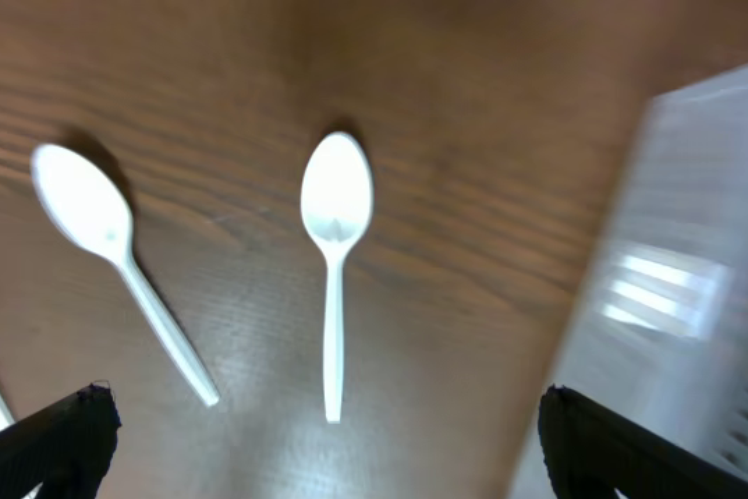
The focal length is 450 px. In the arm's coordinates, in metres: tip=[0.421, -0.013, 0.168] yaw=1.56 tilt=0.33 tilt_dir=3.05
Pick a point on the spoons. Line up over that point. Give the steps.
Spoons: at (336, 239)
Where the gripper would land: (312, 273)
Gap right in the image ≈ 0.013 m
Gap up in the image ≈ 0.021 m
Image right, in the arm's axes = (cos(yaw), sin(yaw)) = (cos(1.56), sin(1.56)) = (0.011, 1.000)
Image up, in the arm's axes = (-sin(yaw), cos(yaw)) = (-1.000, 0.011)
Move = gap right * image right + gap up * image up = 0.013 * (0.011, 1.000) + 0.021 * (-1.000, 0.011) = (-0.021, 0.013) m
Target = tip + move = (0.421, -0.013) + (-0.021, 0.013) = (0.400, 0.000) m
Length of the move = sqrt((-0.021)^2 + 0.013^2) = 0.025 m
Lined up already (within 0.02 m)? 0.025 >= 0.02, so no
